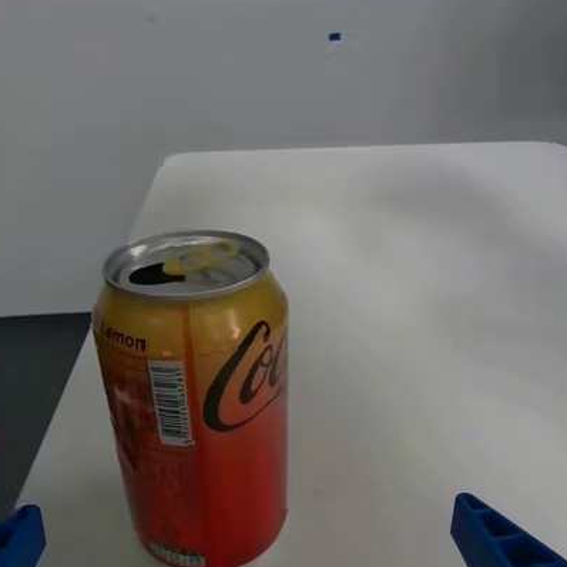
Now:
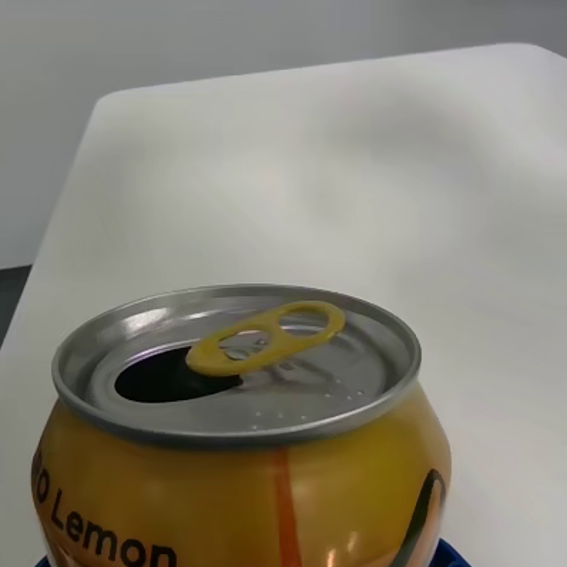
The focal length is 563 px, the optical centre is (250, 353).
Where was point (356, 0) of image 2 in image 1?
[394, 101]
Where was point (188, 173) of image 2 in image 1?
[250, 219]
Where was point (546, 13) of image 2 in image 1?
[566, 127]
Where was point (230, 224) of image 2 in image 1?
[290, 260]
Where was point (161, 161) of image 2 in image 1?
[225, 208]
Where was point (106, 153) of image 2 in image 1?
[174, 198]
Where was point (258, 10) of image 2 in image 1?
[304, 102]
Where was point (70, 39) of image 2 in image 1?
[131, 112]
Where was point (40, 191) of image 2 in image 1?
[83, 245]
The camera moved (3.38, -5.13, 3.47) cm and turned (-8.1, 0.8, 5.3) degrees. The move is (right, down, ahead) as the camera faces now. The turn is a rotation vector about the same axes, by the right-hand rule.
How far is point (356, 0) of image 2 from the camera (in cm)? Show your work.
Match in image 1: (394, 101)
Lens distortion: too large to triangulate
Depth by eye ≈ 145.6 cm
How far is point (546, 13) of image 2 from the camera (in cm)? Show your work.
Match in image 1: (566, 127)
Lens distortion: too large to triangulate
Depth by eye ≈ 152.3 cm
